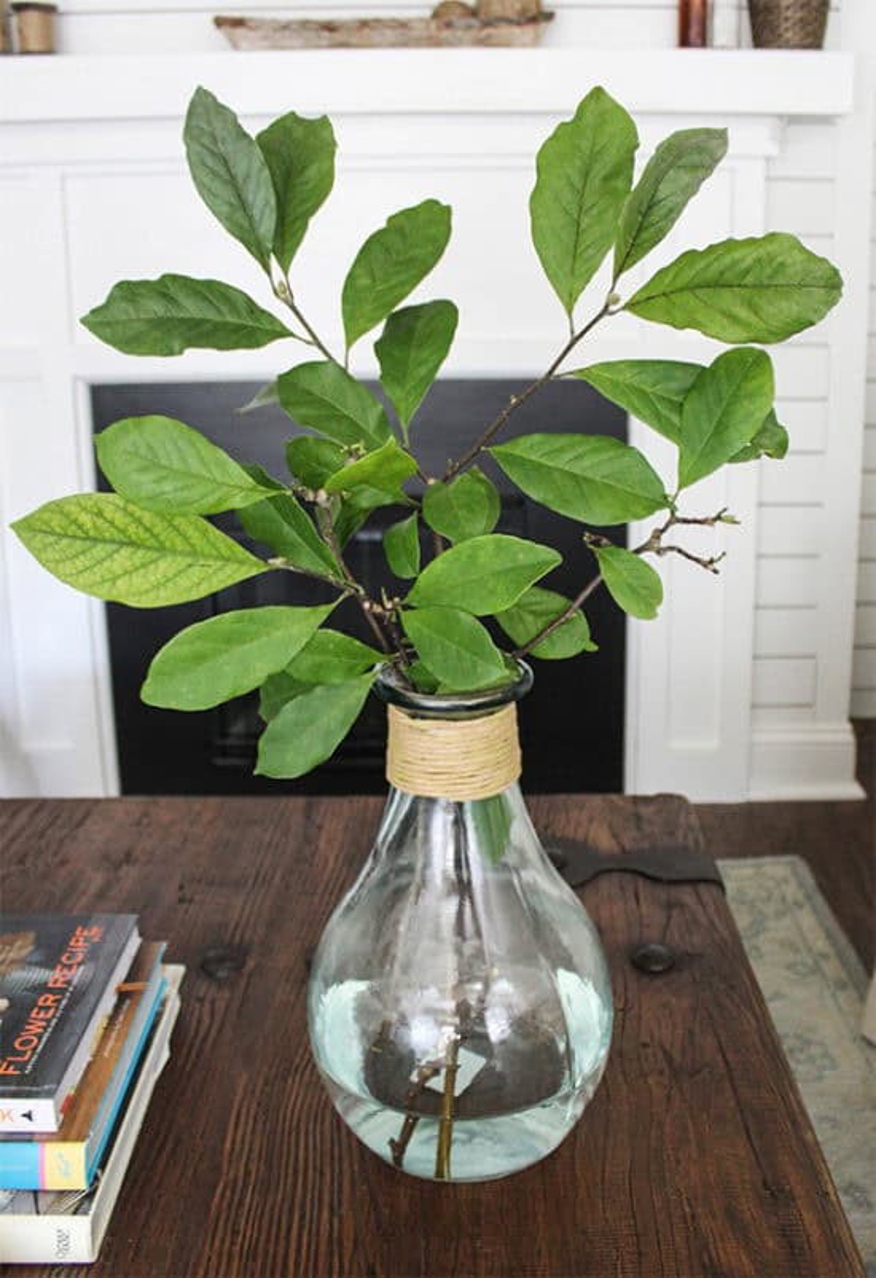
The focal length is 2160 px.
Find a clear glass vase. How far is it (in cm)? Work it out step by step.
Pixel: (457, 983)
Opposite edges: (453, 697), (467, 1179)
Size in pixels = √((467 − 453)² + (1179 − 697)²) = 482 px
True size ≈ 31.7 cm
Depth = focal length × true size / size in pixels = 2160 × 31.7 / 482 = 142.1 cm
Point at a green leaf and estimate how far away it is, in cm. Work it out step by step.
Pixel: (134, 550)
Opposite edges: (13, 528), (265, 569)
Size in pixels = √((265 − 13)² + (569 − 528)²) = 255 px
True size ≈ 14.3 cm
Depth = focal length × true size / size in pixels = 2160 × 14.3 / 255 = 121.1 cm
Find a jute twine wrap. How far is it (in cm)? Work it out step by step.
Pixel: (453, 754)
Opposite edges: (387, 756), (520, 752)
Size in pixels = √((520 − 387)² + (756 − 752)²) = 133 px
True size ≈ 8.4 cm
Depth = focal length × true size / size in pixels = 2160 × 8.4 / 133 = 136.4 cm
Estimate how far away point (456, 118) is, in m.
3.208
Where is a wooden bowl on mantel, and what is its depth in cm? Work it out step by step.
Pixel: (376, 32)
Opposite edges: (223, 32), (542, 32)
Size in pixels = 542 − 223 = 319 px
True size ≈ 46.7 cm
Depth = focal length × true size / size in pixels = 2160 × 46.7 / 319 = 316.2 cm
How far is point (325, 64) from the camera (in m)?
3.138
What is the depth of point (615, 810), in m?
2.079
